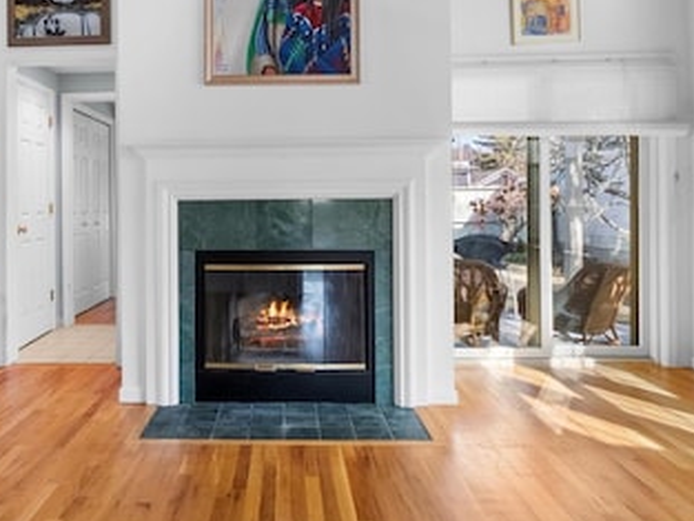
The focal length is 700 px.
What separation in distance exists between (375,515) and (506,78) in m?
3.04

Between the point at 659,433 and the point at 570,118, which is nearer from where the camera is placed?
the point at 659,433

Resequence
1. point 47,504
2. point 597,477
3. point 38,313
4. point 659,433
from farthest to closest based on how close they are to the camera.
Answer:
1. point 38,313
2. point 659,433
3. point 597,477
4. point 47,504

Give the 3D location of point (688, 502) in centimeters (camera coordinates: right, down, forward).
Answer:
(118, 84, 275)

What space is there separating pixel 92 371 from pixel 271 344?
1379 millimetres

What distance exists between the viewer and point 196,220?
3716 mm

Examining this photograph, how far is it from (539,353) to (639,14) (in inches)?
89.1

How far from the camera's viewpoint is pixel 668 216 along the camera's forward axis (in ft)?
15.8

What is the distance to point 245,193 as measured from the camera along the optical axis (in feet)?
12.1

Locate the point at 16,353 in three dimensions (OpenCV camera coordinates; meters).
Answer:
(-2.28, 0.64, 4.62)

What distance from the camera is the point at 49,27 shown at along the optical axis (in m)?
4.30

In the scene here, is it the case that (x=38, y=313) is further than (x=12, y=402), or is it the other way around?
(x=38, y=313)

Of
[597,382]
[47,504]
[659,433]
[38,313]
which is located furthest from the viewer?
[38,313]

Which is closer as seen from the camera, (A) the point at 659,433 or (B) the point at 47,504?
(B) the point at 47,504

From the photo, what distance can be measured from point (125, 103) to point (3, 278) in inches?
65.5

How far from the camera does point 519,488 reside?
2801 millimetres

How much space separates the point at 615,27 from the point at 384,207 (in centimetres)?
207

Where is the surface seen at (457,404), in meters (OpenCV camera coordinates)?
(0.56, 0.75, 3.88)

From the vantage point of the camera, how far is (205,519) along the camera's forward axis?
7.84 ft

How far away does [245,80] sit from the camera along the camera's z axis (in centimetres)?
362

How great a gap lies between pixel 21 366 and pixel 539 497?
3343 millimetres

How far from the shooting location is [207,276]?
148 inches

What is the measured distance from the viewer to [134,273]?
3.71m
